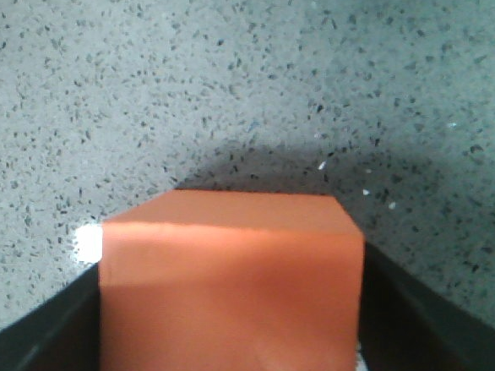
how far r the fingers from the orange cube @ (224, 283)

It's 2.7 centimeters.

